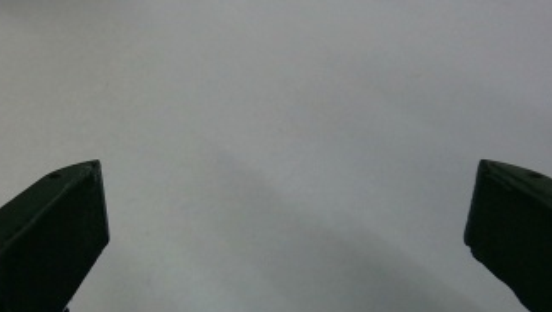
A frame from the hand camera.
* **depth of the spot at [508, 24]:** 0.193 metres
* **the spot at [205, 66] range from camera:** 0.191 metres
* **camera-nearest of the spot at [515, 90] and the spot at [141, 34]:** The spot at [515, 90]
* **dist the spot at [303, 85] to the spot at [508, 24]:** 0.111 metres
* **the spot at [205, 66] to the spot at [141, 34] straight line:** 0.051 metres
